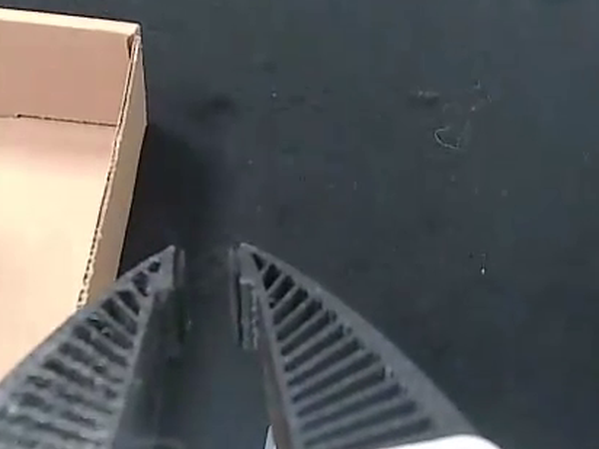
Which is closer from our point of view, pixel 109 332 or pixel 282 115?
pixel 109 332

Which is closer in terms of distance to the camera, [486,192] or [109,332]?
[109,332]

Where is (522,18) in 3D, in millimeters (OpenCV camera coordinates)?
(106, -99, 318)

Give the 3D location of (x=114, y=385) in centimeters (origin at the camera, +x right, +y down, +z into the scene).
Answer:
(-2.7, 2.4, 9.7)

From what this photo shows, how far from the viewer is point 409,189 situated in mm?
258

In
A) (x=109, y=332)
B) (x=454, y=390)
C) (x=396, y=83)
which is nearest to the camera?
(x=109, y=332)

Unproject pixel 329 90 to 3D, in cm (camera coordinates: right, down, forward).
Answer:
(1.3, -5.7, 27.9)

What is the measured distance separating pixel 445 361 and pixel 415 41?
0.491 ft

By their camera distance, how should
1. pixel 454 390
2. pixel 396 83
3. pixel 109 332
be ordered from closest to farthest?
pixel 109 332, pixel 454 390, pixel 396 83

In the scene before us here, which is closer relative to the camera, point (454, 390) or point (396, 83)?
point (454, 390)

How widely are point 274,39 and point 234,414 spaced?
0.542 ft

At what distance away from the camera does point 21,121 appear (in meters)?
0.250

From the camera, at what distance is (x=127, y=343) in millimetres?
106

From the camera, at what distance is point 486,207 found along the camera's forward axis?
0.259m

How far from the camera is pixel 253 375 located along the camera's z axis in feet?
0.701

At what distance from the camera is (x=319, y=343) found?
0.353 ft

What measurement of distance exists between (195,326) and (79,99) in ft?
0.320

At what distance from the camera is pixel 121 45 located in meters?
0.219

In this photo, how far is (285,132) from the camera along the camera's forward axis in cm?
26.5

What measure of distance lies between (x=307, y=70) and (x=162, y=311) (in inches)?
7.43

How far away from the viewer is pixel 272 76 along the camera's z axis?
0.280 meters

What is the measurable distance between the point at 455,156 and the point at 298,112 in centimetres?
6.6
